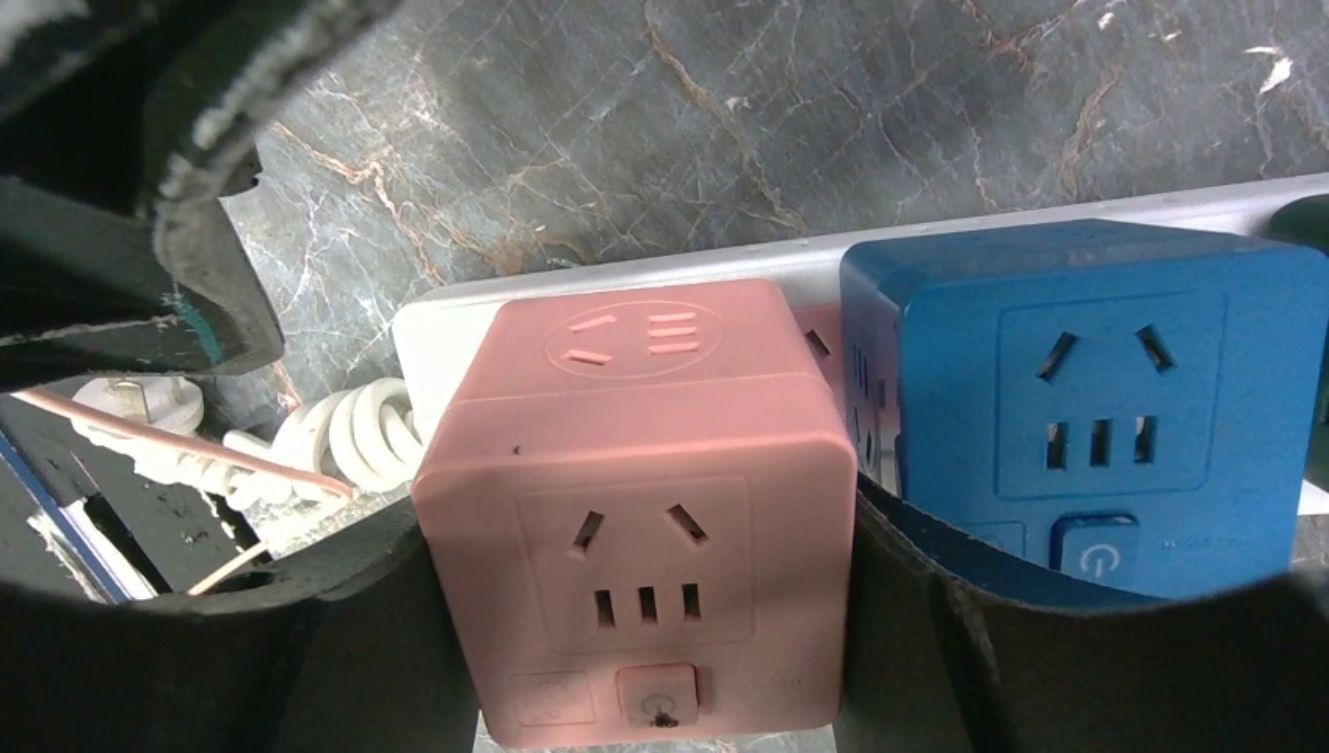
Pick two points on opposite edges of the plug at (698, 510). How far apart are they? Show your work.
True span: about 5.7 cm
Opposite edges: (425, 532), (853, 498)
Span in the image = sqrt((853 - 425)^2 + (532 - 498)^2) = 429 px
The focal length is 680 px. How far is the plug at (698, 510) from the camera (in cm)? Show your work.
Depth = focal length * true span / span in the image = 680 * 5.7 / 429 = 9.0 cm
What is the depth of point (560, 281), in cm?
17.2
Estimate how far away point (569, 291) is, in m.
0.165
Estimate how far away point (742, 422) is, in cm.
9.0
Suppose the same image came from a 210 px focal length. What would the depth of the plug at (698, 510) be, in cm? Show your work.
Depth = focal length * true span / span in the image = 210 * 5.7 / 429 = 2.8 cm
